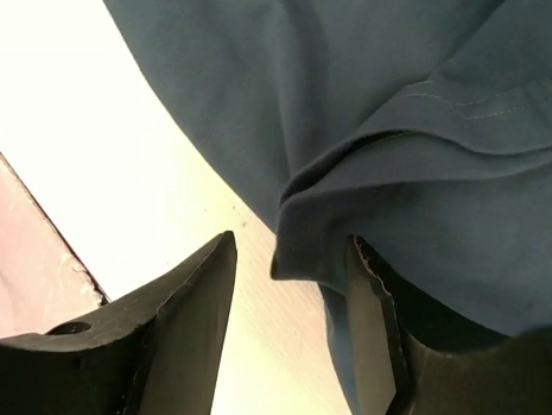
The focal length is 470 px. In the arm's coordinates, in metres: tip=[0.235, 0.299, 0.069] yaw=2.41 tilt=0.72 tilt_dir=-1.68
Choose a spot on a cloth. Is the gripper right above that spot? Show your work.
Cloth: at (444, 81)
Where the gripper would land: (289, 244)
Offset right in the picture ≈ 0.036 m
Offset up in the picture ≈ 0.050 m
Picture right, in the arm's axes = (cos(yaw), sin(yaw)) = (cos(2.41), sin(2.41)) = (-0.744, 0.668)
Picture up, in the arm's axes = (-sin(yaw), cos(yaw)) = (-0.668, -0.744)
Move = offset right * picture right + offset up * picture up = 0.036 * (-0.744, 0.668) + 0.050 * (-0.668, -0.744) = (-0.060, -0.013) m
New position = tip + move = (0.235, 0.299) + (-0.060, -0.013) = (0.175, 0.286) m
Length of the move = sqrt((-0.060)^2 + (-0.013)^2) = 0.061 m
Lined up (within 0.02 m)? 0.061 >= 0.02, so no
